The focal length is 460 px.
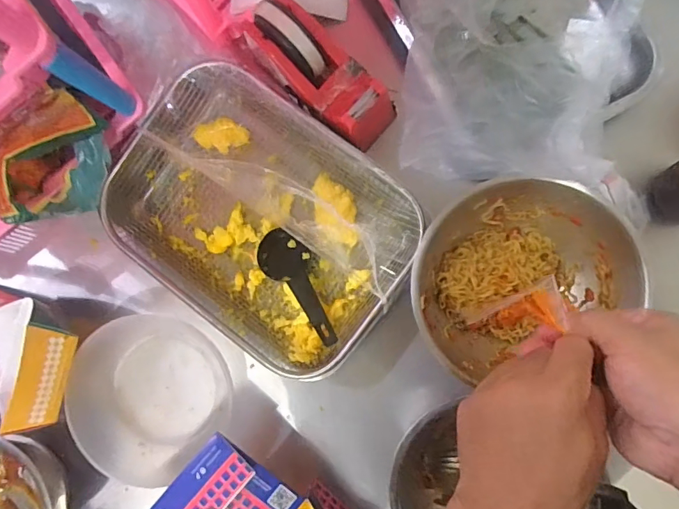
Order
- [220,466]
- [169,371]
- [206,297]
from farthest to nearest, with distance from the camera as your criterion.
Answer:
[169,371] > [206,297] > [220,466]

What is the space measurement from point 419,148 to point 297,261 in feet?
0.546

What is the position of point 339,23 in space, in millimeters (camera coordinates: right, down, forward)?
(-1, -248, 510)

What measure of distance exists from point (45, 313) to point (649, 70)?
659 millimetres

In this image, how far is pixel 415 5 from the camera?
47.4cm

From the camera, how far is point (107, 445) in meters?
0.484

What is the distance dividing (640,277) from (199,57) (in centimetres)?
46.6

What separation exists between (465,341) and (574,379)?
18.9 cm

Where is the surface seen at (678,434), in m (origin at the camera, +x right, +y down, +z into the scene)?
(0.191, 0.102, 0.258)

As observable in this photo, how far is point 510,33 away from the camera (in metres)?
0.468

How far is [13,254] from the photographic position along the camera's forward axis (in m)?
0.567

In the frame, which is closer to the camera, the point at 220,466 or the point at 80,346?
the point at 220,466

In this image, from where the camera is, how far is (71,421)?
46.1 centimetres

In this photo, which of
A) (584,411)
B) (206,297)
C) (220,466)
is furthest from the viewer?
(206,297)

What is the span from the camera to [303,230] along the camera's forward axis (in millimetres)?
430

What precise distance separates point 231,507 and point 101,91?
402mm

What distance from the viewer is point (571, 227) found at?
1.447ft

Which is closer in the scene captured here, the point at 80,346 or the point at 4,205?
the point at 4,205

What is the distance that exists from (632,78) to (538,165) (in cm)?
14.7

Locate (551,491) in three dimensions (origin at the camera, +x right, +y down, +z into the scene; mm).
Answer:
(120, 134, 255)

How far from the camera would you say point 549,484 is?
0.841 ft

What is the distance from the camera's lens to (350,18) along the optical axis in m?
0.519
